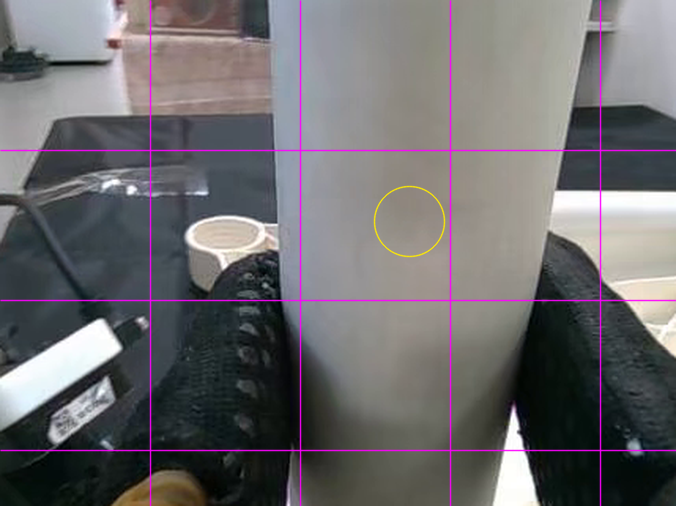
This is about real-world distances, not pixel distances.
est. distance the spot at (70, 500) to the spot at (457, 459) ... 0.222 m.
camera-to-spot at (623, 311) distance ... 0.070 m.
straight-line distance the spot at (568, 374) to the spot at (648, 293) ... 0.367 m.
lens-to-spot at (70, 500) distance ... 0.249 m.
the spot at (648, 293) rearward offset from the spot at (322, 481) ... 0.308 m.
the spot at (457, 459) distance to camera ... 0.078 m.
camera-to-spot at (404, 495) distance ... 0.080 m.
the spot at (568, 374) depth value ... 0.066 m.
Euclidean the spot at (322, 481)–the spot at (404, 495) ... 0.011 m.
